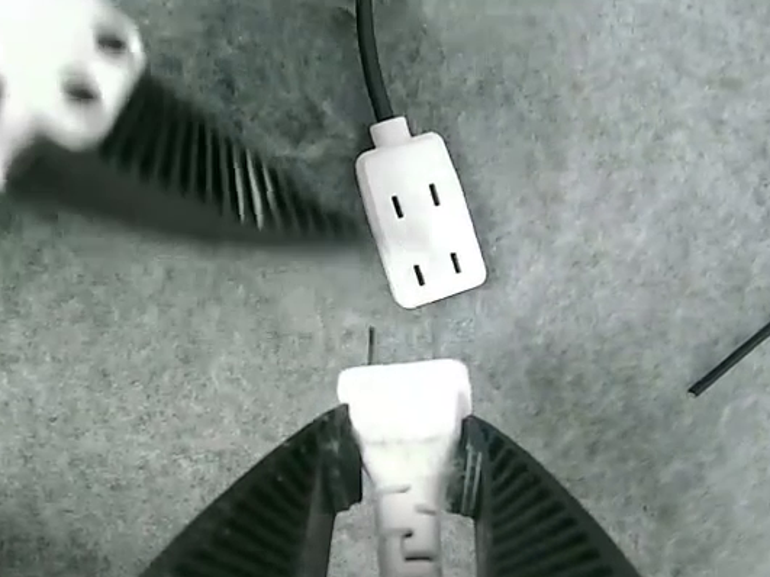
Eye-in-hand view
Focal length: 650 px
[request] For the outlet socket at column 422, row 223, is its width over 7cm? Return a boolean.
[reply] False
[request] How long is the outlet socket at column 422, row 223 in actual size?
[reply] 5.6cm.
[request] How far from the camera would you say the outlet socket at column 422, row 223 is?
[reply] 19.7cm.
